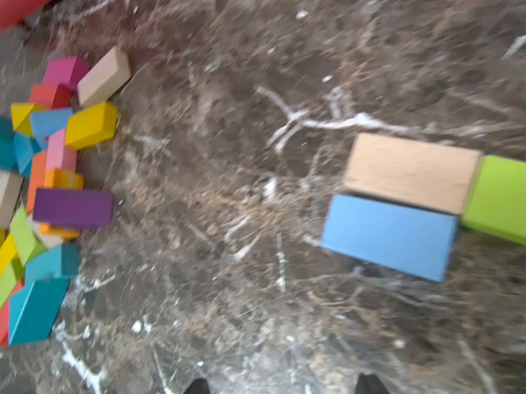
Give me the width of the bare wood block at pixel (406, 172), please. [cm]
~3.0 centimeters

Let me know the length of the bare wood block at pixel (406, 172). [cm]
~5.9 centimeters

which of the orange block at pixel (37, 164) and the bare wood block at pixel (406, 172) does the camera see from farther away
The orange block

